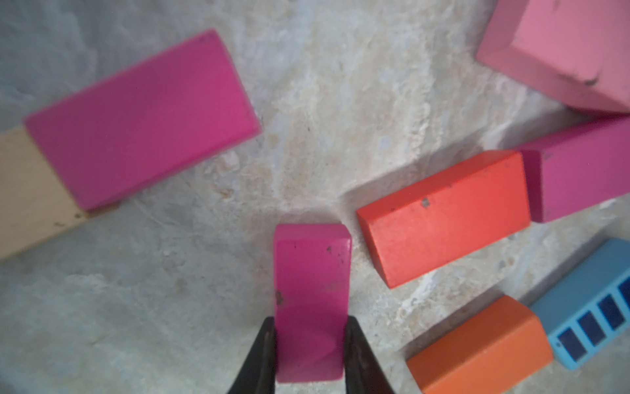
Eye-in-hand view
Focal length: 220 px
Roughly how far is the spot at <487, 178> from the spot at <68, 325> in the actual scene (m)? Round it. 0.18 m
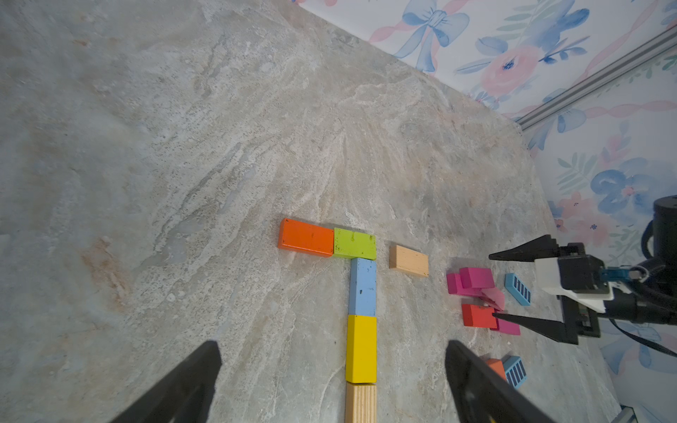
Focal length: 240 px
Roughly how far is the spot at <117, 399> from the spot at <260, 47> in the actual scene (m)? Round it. 0.38 m
